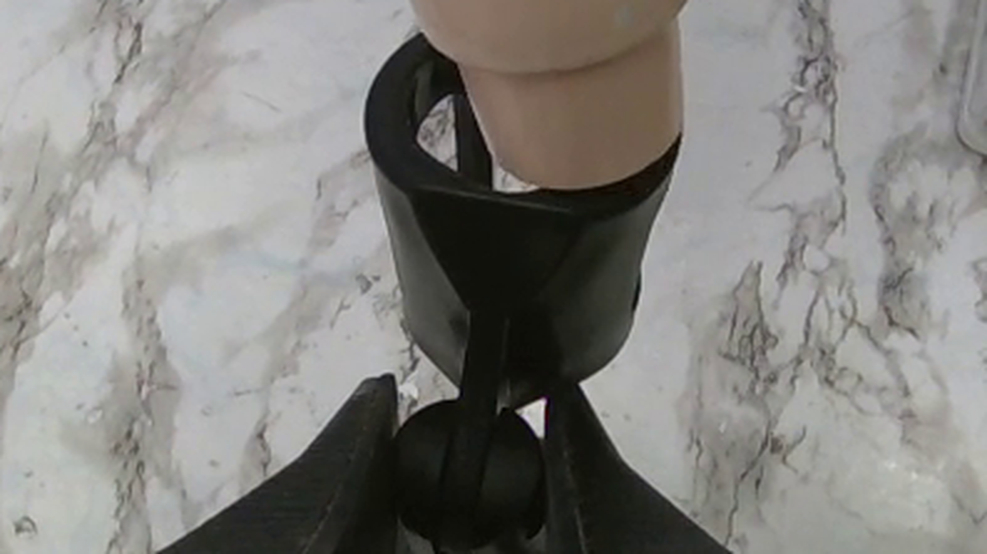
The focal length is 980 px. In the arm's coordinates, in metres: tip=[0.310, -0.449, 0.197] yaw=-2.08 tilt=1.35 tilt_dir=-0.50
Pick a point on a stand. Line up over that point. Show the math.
Stand: at (458, 483)
Going straight down, the gripper lands at: (473, 406)
Gap right in the image ≈ -0.001 m
Gap up in the image ≈ -0.015 m
Image right, in the arm's axes = (cos(yaw), sin(yaw)) = (cos(-2.08), sin(-2.08)) = (-0.487, -0.873)
Image up, in the arm's axes = (-sin(yaw), cos(yaw)) = (0.873, -0.487)
Move = gap right × image right + gap up × image up = -0.001 × (-0.487, -0.873) + (-0.015) × (0.873, -0.487) = (-0.013, 0.008) m
Goal = tip + move = (0.310, -0.449) + (-0.013, 0.008) = (0.297, -0.441) m
Length of the move = √((-0.013)² + 0.008²) = 0.015 m
Lined up before moving (within 0.02 m)? 0.015 < 0.02, so yes
